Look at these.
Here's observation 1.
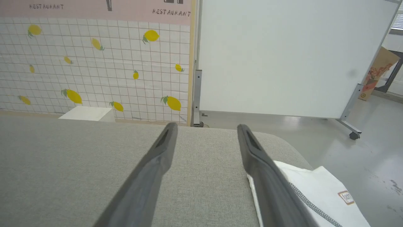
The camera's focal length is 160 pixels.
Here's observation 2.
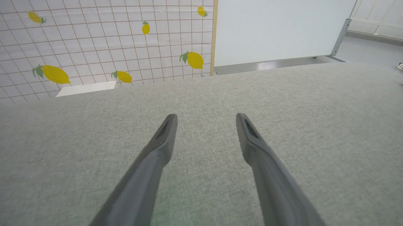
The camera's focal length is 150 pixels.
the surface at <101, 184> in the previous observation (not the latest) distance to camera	25.0 centimetres
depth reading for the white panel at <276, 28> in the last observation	101.4 centimetres
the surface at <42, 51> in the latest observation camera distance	56.4 centimetres
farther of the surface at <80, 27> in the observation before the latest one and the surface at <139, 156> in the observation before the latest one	the surface at <80, 27> in the observation before the latest one
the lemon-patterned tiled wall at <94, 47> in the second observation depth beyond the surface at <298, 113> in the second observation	42.2 centimetres
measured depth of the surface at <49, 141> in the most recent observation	14.8 centimetres
